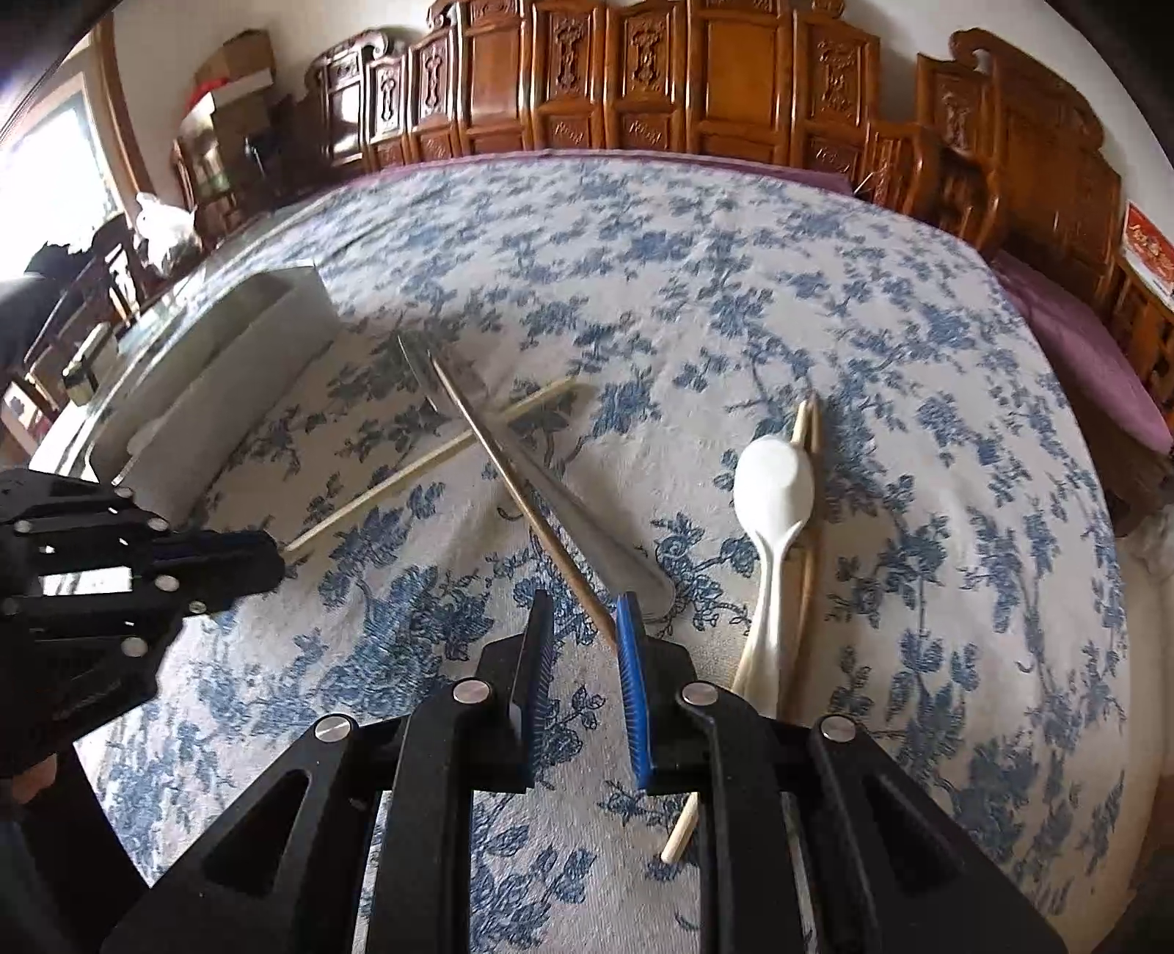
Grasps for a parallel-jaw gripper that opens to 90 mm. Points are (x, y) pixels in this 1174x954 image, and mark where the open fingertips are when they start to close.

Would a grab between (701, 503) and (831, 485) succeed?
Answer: Yes

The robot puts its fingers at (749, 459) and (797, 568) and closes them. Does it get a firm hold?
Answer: No

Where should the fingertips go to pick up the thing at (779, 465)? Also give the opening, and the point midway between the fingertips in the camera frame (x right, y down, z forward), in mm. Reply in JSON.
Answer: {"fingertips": [[714, 535], [830, 530]], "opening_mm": 46, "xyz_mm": [69, 14, 153]}

